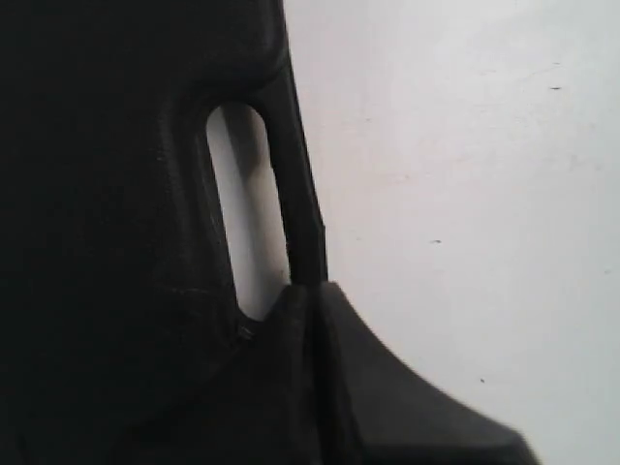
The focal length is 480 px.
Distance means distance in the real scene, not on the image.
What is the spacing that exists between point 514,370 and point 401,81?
151mm

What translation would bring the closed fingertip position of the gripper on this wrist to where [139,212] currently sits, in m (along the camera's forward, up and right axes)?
(0.041, 0.031, -0.058)

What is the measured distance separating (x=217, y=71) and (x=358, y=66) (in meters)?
0.080

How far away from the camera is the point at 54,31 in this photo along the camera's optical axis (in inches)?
6.01

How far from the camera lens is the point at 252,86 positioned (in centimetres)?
16.1

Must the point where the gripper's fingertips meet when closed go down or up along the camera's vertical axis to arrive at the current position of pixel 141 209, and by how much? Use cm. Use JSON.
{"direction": "up", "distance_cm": 3.2}

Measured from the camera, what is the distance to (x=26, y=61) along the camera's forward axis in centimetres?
15.3

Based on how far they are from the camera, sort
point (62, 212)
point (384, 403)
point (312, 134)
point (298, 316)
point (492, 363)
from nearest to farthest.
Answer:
1. point (384, 403)
2. point (298, 316)
3. point (62, 212)
4. point (312, 134)
5. point (492, 363)

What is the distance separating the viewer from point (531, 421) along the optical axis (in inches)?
9.54

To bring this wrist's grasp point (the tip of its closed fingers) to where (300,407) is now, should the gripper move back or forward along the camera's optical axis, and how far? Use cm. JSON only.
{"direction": "back", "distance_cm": 5.1}

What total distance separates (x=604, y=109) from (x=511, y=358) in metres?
0.126

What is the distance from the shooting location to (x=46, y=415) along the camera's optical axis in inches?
6.79

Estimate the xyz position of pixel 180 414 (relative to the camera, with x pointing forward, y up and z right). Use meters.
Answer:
(0.062, -0.026, -0.016)

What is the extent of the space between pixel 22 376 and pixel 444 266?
178 mm

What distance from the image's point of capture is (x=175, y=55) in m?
0.154

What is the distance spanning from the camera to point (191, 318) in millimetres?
166

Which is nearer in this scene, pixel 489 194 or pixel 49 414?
pixel 49 414

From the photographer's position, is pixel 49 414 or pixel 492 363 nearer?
pixel 49 414

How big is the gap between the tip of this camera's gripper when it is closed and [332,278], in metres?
0.105

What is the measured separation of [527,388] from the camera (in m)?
0.240

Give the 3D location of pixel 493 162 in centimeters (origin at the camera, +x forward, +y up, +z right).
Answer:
(22.2, 2.3, 8.6)

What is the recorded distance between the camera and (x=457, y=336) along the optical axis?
23.3 centimetres

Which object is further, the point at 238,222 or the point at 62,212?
the point at 238,222

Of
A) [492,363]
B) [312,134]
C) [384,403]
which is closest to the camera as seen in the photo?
[384,403]

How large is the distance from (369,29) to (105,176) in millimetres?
128

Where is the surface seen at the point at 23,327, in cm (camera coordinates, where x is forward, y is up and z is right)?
(16.6, -4.0, -9.8)

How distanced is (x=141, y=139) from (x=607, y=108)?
8.05 inches
